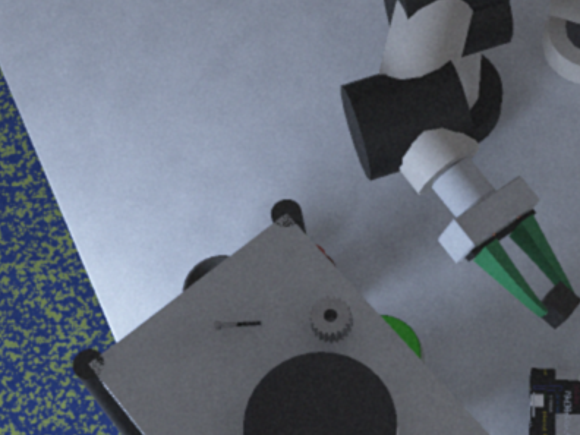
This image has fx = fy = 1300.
Which lies at the greater depth: the block @ x=560, y=305 or the can @ x=321, y=431? -> The block.
How much farther from the viewer is the surface at x=30, y=233 than the gear @ x=327, y=312? -> 165 cm.
farther from camera: the surface at x=485, y=22 or the surface at x=100, y=333? -> The surface at x=100, y=333.
What is the depth value of the surface at x=438, y=141? -> 127 cm.
what is distance between the can @ x=321, y=431 and the block @ x=560, y=305 -> 60 cm.
